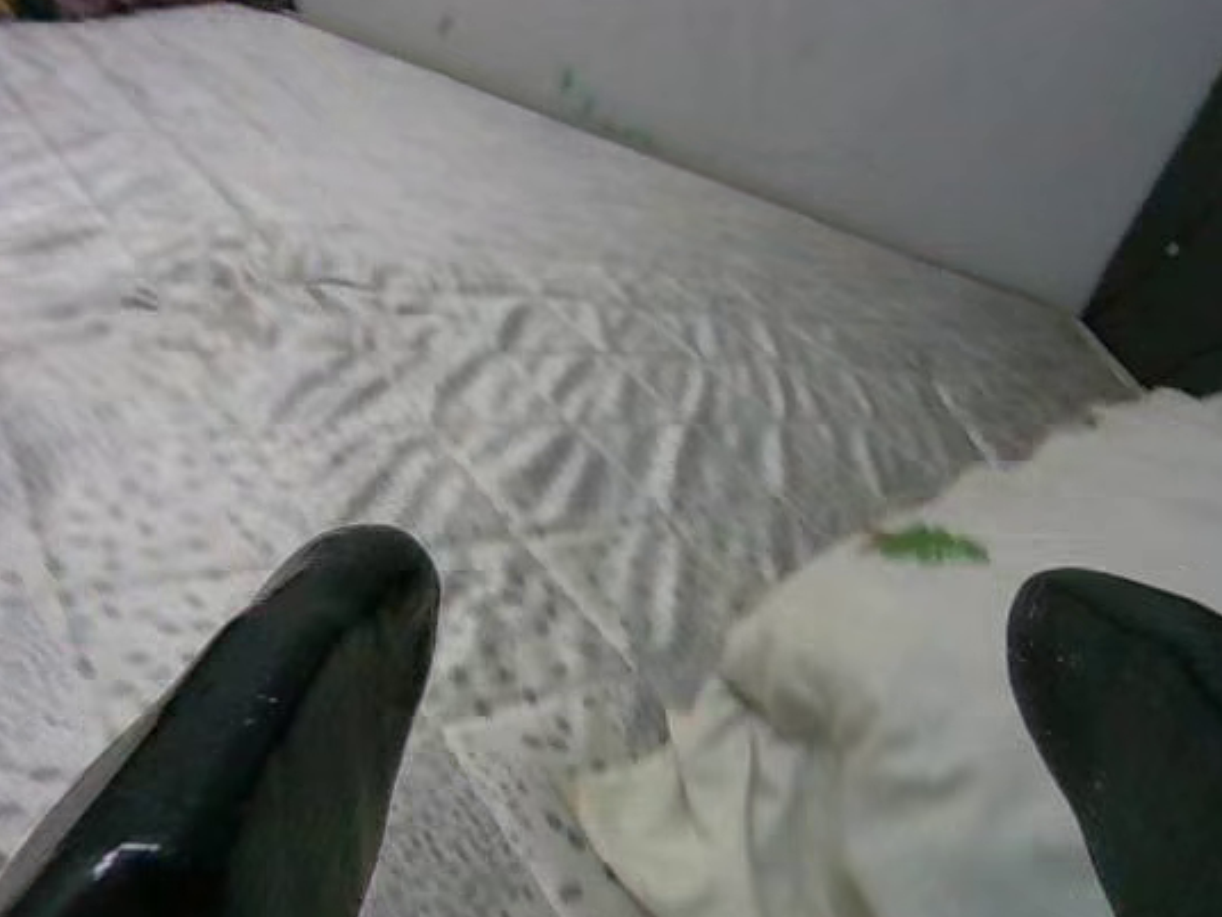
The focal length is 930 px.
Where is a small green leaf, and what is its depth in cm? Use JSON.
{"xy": [929, 544], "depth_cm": 35.5}
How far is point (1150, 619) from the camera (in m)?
0.083
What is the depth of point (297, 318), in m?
0.580
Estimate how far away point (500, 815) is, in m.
0.326
